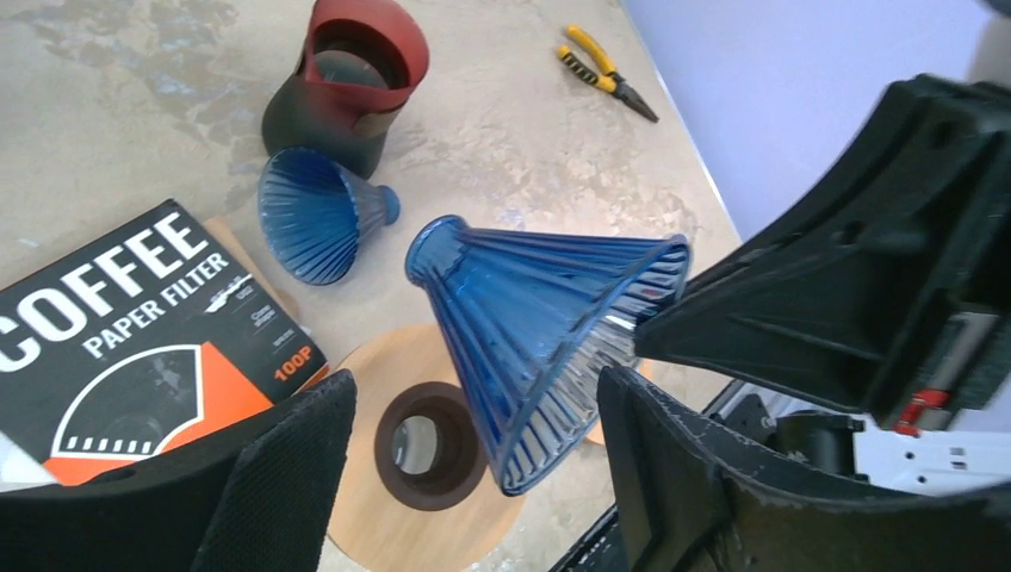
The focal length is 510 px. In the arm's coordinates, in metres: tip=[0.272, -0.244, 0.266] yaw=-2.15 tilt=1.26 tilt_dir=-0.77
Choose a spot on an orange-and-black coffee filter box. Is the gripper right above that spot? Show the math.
Orange-and-black coffee filter box: at (156, 350)
Going straight down, the gripper lands at: (486, 374)
Offset right in the picture ≈ -0.095 m
Offset up in the picture ≈ 0.034 m
Picture right, in the arm's axes = (cos(yaw), sin(yaw)) = (cos(-2.15), sin(-2.15)) = (-0.547, -0.837)
Picture up, in the arm's axes = (-sin(yaw), cos(yaw)) = (0.837, -0.547)
Move = offset right × picture right + offset up × picture up = -0.095 × (-0.547, -0.837) + 0.034 × (0.837, -0.547) = (0.080, 0.061) m
New position = tip + move = (0.272, -0.244) + (0.080, 0.061) = (0.352, -0.183) m
Distance to move = √(0.080² + 0.061²) = 0.101 m
Lined up (within 0.02 m)? 0.101 ≥ 0.02, so no
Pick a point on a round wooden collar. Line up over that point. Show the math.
Round wooden collar: at (426, 527)
Going straight down, the gripper lands at: (486, 374)
Offset right in the picture ≈ 0.030 m, after correcting for the viewing angle (in raw pixels, the point is left of the landing spot)
Offset up in the picture ≈ -0.050 m
Picture right, in the arm's axes = (cos(yaw), sin(yaw)) = (cos(-2.15), sin(-2.15)) = (-0.547, -0.837)
Picture up, in the arm's axes = (-sin(yaw), cos(yaw)) = (0.837, -0.547)
Move = offset right × picture right + offset up × picture up = 0.030 × (-0.547, -0.837) + (-0.050) × (0.837, -0.547) = (-0.058, 0.002) m
New position = tip + move = (0.272, -0.244) + (-0.058, 0.002) = (0.214, -0.242) m
Distance to move = √((-0.058)² + 0.002²) = 0.058 m
Lined up to begin with (within 0.02 m)? 0.058 ≥ 0.02, so no
